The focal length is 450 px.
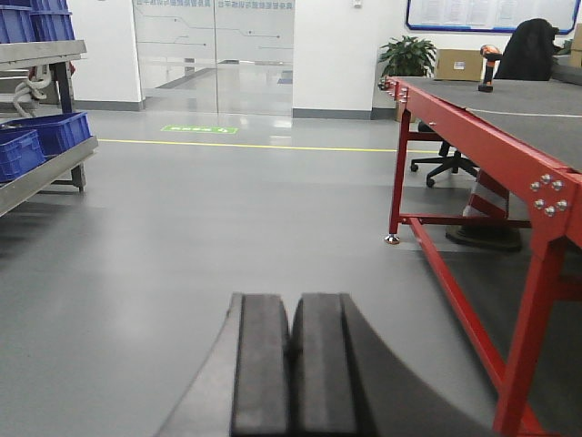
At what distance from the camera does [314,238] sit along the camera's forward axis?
227.2 cm

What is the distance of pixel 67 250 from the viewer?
2083 mm

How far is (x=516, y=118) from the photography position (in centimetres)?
130.8

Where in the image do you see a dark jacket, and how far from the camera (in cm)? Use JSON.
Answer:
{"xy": [529, 50], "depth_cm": 275.3}

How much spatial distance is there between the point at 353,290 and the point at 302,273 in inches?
9.58

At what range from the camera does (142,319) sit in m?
1.620

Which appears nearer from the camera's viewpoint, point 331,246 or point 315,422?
point 315,422

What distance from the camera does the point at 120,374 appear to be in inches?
53.66

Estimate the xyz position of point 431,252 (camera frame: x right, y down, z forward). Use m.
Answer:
(0.576, 0.201, 1.865)

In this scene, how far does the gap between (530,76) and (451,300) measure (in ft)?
6.202

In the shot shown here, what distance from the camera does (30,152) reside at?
2098mm

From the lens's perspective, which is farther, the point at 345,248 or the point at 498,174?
the point at 345,248

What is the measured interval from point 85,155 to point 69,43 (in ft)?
1.934

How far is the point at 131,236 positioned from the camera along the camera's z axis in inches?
88.18

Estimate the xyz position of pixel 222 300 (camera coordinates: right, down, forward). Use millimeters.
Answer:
(-270, 374, 1732)

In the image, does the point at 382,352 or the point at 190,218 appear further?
the point at 190,218

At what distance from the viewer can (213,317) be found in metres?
1.636

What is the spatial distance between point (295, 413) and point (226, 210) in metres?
2.529
